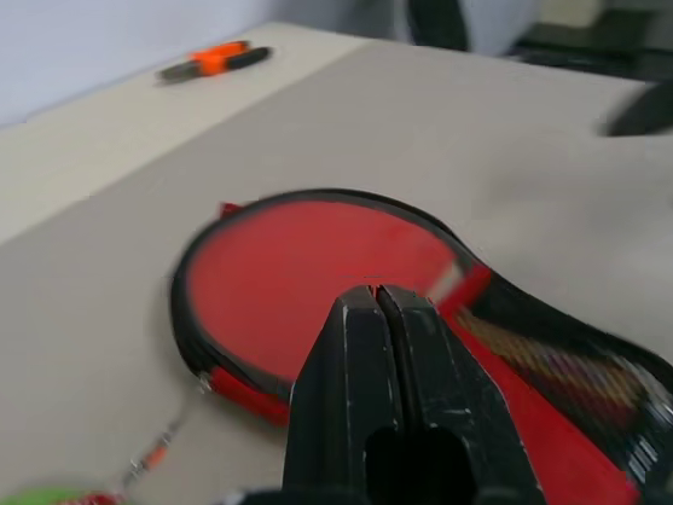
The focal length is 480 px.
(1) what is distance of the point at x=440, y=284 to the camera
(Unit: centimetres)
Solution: 27.5 cm from the camera.
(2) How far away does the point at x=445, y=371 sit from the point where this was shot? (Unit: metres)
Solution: I'd estimate 0.068 m.
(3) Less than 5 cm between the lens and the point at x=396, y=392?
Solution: No.
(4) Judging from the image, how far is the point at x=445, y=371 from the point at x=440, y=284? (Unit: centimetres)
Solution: Roughly 21.2 cm in a straight line.
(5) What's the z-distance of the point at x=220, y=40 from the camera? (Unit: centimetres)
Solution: Looks like 75.9 cm.
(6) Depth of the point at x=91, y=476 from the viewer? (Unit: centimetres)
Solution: Its depth is about 21.6 cm.
